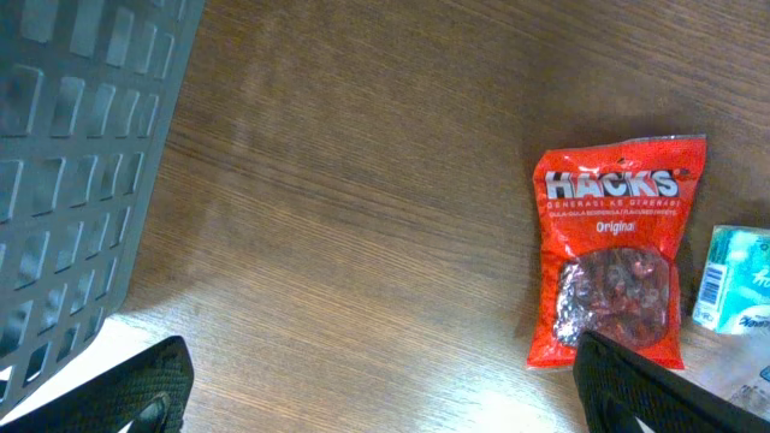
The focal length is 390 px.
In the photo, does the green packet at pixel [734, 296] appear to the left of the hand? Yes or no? no
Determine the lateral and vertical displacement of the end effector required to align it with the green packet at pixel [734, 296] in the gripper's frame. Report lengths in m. Move 0.243 m right and 0.096 m down.
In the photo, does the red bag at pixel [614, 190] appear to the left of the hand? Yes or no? no
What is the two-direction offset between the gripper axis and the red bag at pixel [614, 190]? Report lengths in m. Go 0.153 m right and 0.026 m down.
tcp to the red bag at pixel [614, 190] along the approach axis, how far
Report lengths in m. Around 0.170 m forward.
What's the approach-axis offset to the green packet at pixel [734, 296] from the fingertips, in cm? 14.7 cm forward.
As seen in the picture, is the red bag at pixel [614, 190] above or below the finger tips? The red bag at pixel [614, 190] appears above the finger tips in the picture.
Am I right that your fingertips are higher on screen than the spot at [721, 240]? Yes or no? No.
